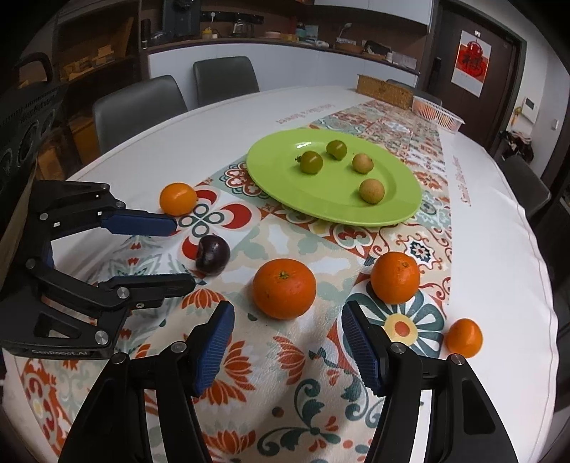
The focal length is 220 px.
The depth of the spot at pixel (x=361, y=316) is 10.2 centimeters.
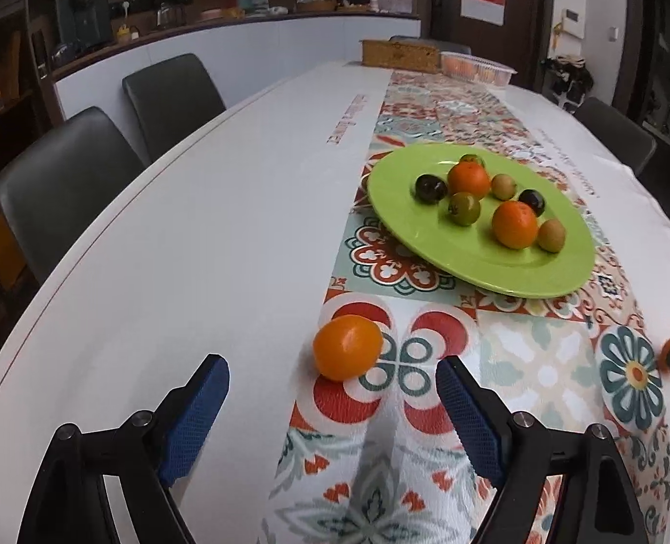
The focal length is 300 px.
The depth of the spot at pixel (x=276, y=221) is 24.6 centimeters.
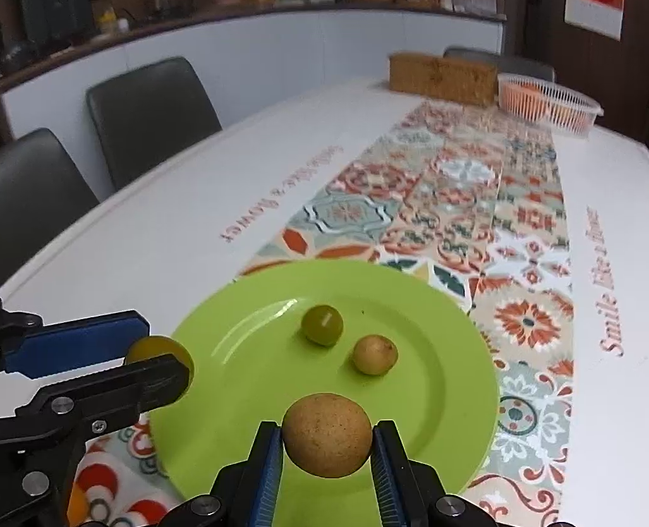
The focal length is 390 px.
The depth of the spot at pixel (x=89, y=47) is 79.3 centimeters.
